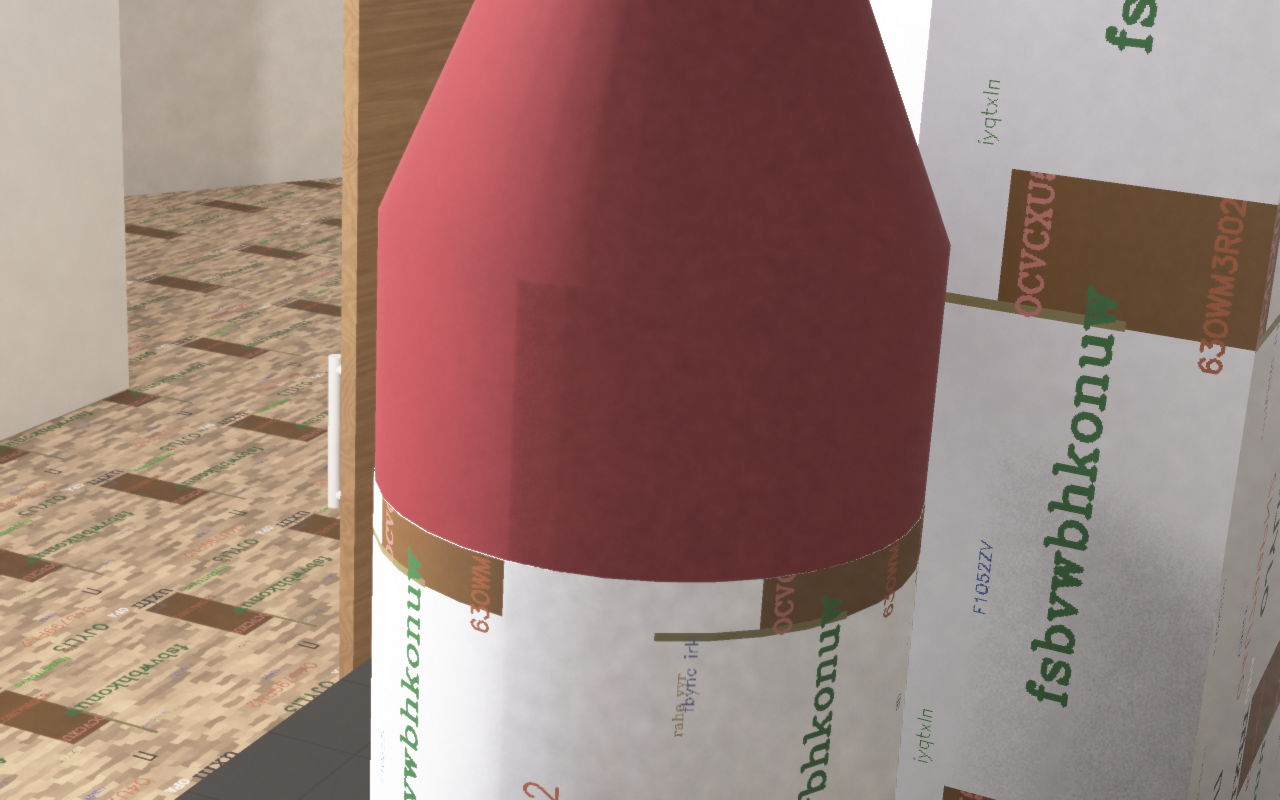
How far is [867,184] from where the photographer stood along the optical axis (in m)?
0.242

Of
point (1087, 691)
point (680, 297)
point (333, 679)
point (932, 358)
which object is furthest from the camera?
point (333, 679)

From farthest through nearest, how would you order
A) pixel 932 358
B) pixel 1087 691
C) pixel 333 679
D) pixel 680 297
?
pixel 333 679
pixel 1087 691
pixel 932 358
pixel 680 297

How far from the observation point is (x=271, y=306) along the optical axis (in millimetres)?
3172

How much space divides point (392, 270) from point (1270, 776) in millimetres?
252

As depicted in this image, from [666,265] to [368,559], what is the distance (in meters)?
1.313

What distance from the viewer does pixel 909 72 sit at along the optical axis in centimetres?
64.7

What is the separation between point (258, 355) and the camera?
114.79 inches

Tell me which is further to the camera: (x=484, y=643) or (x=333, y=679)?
(x=333, y=679)

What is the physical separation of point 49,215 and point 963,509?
2357mm

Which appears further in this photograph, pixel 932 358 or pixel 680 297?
pixel 932 358

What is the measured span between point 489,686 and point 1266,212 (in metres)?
0.125

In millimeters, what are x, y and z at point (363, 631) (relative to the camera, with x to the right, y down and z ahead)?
(-212, 178, 1533)

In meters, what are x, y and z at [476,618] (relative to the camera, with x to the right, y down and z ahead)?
(-0.020, 0.027, 0.250)

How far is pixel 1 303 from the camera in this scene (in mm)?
2458

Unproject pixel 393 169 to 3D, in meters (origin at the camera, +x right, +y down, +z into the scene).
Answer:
(-0.179, -0.167, 1.448)

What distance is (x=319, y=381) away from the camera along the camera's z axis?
2812mm

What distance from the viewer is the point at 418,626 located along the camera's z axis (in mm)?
258

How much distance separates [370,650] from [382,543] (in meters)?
1.305

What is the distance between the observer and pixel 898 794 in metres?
0.326

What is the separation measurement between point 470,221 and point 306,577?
195.2 centimetres

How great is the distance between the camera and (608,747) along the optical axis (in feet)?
0.815

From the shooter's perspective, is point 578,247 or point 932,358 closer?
point 578,247
